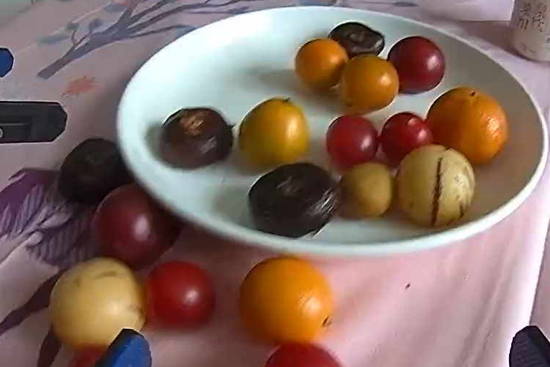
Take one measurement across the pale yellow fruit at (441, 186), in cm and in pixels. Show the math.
Real size ≈ 3.8 cm
Opposite edges: (396, 186), (475, 186)
Size in the image = 475 − 396 = 79 px
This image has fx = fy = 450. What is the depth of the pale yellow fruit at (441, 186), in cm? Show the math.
Distance from the camera = focal length × real size / size in the image = 450 × 3.8 / 79 = 21.6 cm
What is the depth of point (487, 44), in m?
0.40
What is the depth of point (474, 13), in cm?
45.5
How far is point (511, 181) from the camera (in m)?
0.22
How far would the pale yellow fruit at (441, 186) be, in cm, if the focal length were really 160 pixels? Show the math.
Distance from the camera = focal length × real size / size in the image = 160 × 3.8 / 79 = 7.7 cm
